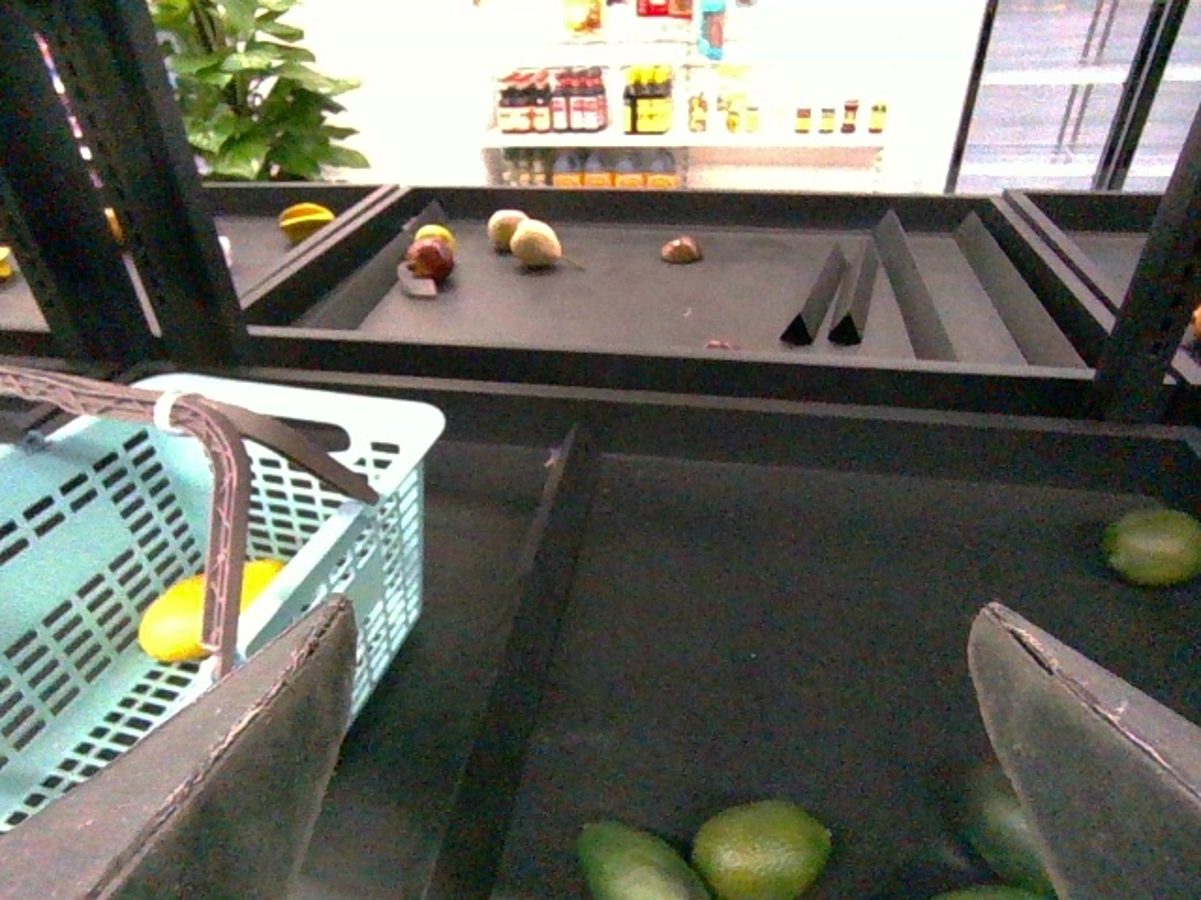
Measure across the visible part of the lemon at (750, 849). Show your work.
Physical span ≈ 8.0 cm
Edge pixels: (693, 849), (830, 849)
Span in the image = 830 - 693 = 137 px
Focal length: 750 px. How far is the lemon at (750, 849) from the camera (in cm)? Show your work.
Distance = focal length · physical span / span in the image = 750 · 8.0 / 137 = 43.8 cm
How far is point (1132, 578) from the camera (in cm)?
66.0
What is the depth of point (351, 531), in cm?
45.8
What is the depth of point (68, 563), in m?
0.56
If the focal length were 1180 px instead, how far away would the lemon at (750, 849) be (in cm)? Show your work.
Distance = focal length · physical span / span in the image = 1180 · 8.0 / 137 = 68.9 cm
